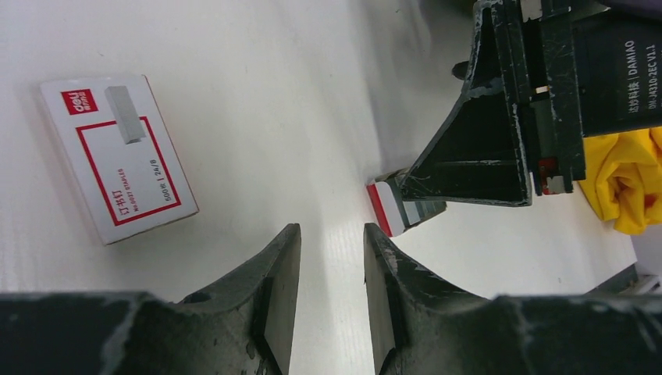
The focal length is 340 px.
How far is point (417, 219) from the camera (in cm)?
23.7
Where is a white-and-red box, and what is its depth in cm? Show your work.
Pixel: (104, 111)
Edges: (91, 78), (151, 228)
Span in pixels = sqrt((151 - 91)**2 + (228 - 78)**2) = 162 px
True span ~ 6.8 cm
Distance from the camera = focal length * true span / span in pixels = 340 * 6.8 / 162 = 14.3 cm
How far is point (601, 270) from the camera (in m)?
0.46
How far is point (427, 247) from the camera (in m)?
0.26
